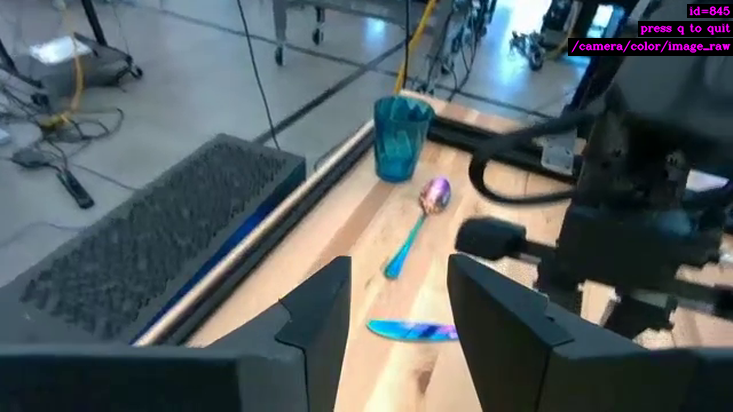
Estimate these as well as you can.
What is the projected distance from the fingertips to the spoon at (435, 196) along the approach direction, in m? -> 0.42 metres
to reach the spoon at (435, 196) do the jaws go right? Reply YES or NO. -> YES
